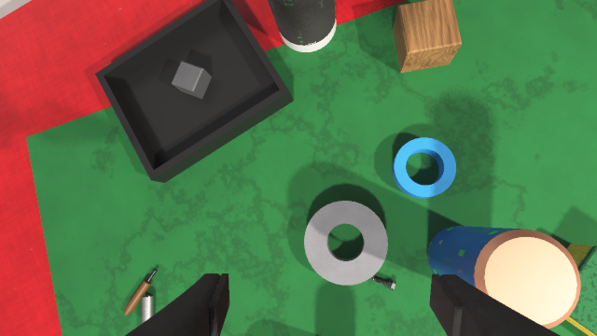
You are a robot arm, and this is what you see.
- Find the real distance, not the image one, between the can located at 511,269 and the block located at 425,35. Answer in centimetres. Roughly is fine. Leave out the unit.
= 20
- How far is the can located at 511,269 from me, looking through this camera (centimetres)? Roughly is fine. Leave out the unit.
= 20
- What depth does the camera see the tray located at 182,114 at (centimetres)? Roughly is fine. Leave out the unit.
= 38
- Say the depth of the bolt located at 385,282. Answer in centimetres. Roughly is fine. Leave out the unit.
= 33
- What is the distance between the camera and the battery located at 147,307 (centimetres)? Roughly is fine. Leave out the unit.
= 35
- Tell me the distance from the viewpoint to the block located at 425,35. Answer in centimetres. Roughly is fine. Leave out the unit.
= 31
